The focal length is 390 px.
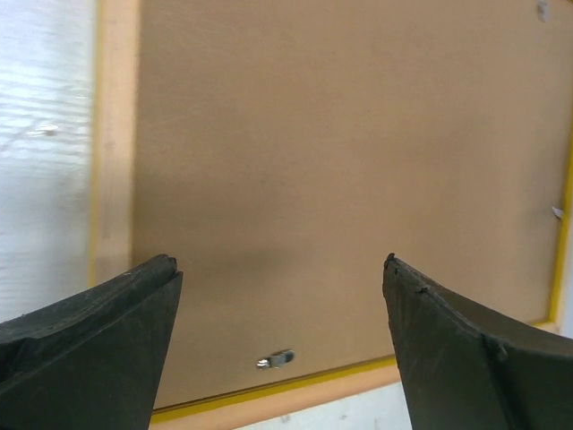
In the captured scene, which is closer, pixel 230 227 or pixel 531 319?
pixel 230 227

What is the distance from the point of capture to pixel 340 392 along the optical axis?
0.254m

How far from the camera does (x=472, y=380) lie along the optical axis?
72 mm

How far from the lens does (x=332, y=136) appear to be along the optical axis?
0.234m

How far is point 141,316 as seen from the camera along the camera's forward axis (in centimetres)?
11.2

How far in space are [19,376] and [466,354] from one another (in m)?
0.080

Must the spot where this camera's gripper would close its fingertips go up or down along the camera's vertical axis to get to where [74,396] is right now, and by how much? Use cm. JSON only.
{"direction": "down", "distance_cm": 1.9}

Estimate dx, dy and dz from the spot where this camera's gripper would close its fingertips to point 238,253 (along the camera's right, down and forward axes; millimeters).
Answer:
(-24, 3, 65)

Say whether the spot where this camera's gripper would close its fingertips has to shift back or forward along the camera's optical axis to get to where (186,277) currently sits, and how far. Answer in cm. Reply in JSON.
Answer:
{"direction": "forward", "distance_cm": 5.1}

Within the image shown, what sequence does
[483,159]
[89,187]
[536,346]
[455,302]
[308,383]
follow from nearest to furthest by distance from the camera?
[536,346]
[455,302]
[89,187]
[308,383]
[483,159]

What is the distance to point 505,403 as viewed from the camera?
2.37 inches

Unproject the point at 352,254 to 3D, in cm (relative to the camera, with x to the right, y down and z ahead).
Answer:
(4.3, 2.6, 25.2)

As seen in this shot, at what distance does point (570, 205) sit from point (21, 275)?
1.553ft

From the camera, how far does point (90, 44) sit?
172mm

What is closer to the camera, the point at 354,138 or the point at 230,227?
the point at 230,227

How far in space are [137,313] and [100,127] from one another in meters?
0.105

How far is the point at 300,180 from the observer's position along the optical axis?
0.226 m

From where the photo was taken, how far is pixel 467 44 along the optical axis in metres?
0.289

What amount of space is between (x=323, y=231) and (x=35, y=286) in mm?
151

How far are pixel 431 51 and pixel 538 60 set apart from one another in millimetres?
149

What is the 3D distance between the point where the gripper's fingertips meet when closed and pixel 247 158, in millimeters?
82

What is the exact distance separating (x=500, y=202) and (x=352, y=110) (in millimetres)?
184

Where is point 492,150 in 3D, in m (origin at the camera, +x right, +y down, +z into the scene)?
(0.173, -0.054, 0.320)

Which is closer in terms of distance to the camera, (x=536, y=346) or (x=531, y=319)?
(x=536, y=346)

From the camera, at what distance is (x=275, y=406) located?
9.04 inches

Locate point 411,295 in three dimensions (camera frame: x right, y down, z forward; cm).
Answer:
(3.6, 2.3, 11.1)

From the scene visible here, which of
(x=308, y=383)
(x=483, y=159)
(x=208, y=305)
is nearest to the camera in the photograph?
(x=208, y=305)
